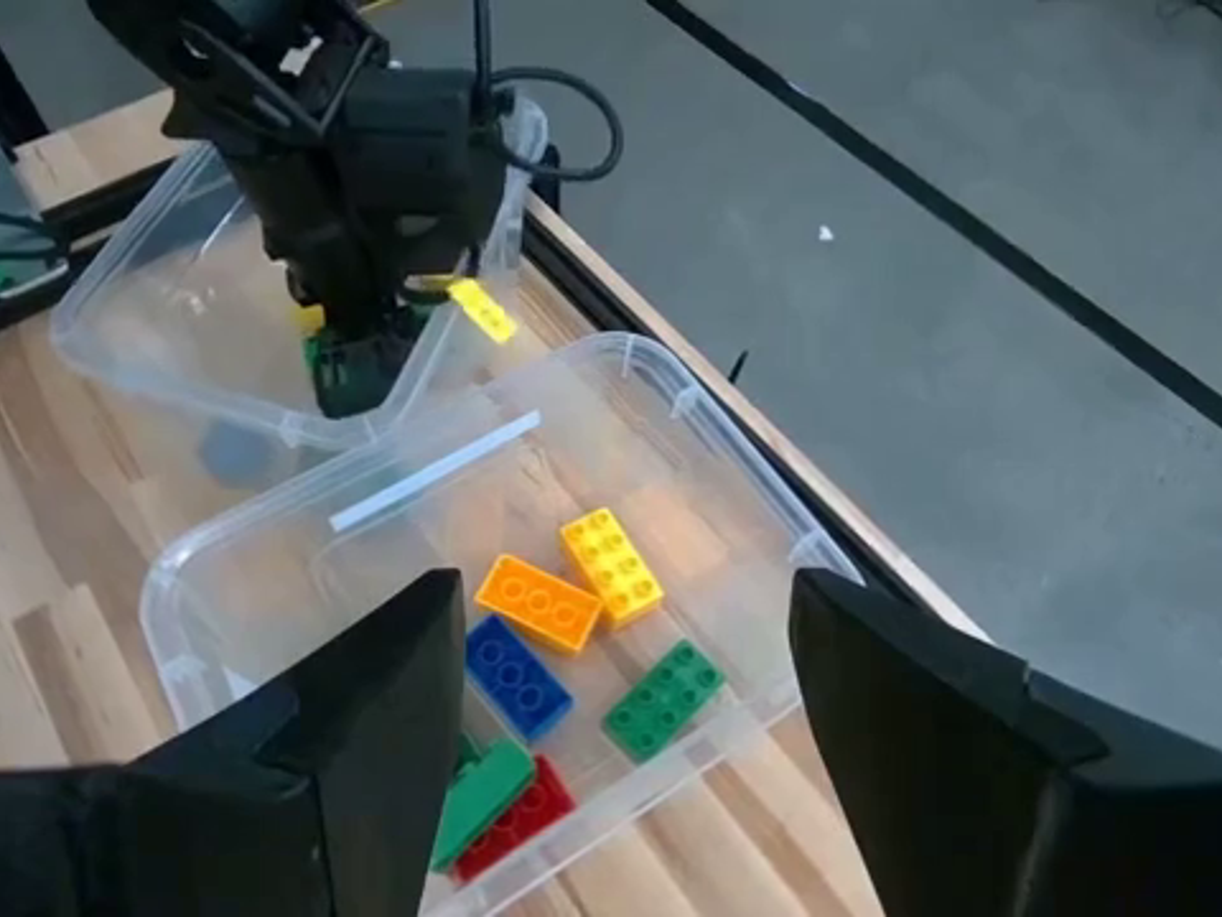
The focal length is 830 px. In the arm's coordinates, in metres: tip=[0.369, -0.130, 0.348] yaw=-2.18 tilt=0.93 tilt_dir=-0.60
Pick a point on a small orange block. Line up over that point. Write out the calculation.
Small orange block: at (553, 610)
Spot straight below the gripper: (587, 884)
Error right in the image: about -0.018 m
Error up in the image: about 0.135 m
Image right, in the arm's axes = (cos(yaw), sin(yaw)) = (cos(-2.18), sin(-2.18)) = (-0.572, -0.820)
Image up, in the arm's axes = (-sin(yaw), cos(yaw)) = (0.820, -0.572)
Move = error right * image right + error up * image up = -0.018 * (-0.572, -0.820) + 0.135 * (0.820, -0.572) = (0.121, -0.062) m
Target = tip + move = (0.369, -0.130) + (0.121, -0.062) = (0.490, -0.192) m
Distance to move = sqrt(0.121^2 + (-0.062)^2) = 0.136 m
Already lined up (within 0.02 m)? 0.136 >= 0.02, so no
